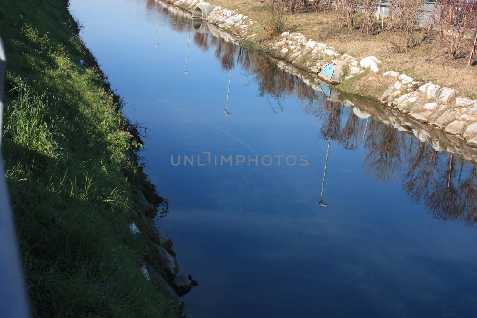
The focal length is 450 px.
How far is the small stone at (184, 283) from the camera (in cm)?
602.3
